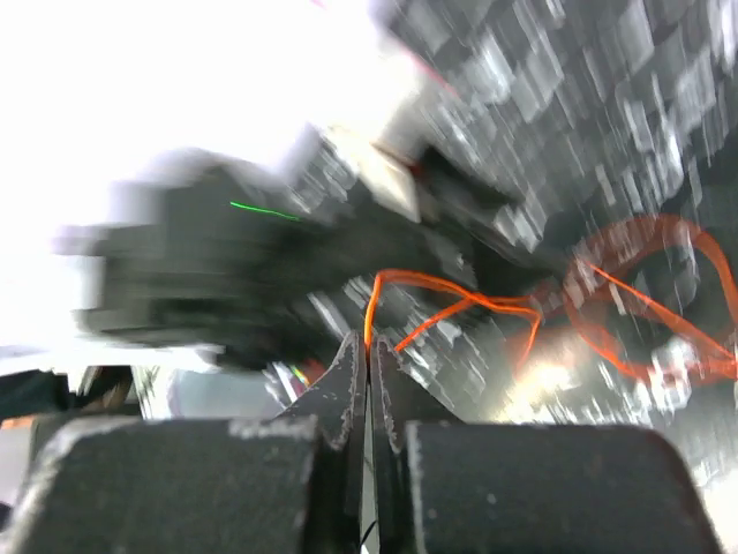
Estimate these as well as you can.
1. farther from camera: pixel [163, 293] than pixel [220, 217]? Reply YES or NO.
YES
2. Does pixel [156, 244] appear closer to the camera than pixel [482, 367] in this picture? Reply YES or NO.
YES
3. Looking at this photo, is pixel [166, 192] farther from the camera than pixel [39, 383]? Reply YES or NO.
NO
4. If I drew a straight line from pixel [482, 367] to pixel [156, 244], how long would it be?
0.313 m
5. Looking at this photo, what's the depth of pixel [328, 192]?
0.644 m
6. I'm wondering how far pixel [39, 383] is from pixel [220, 217].
1.466 m
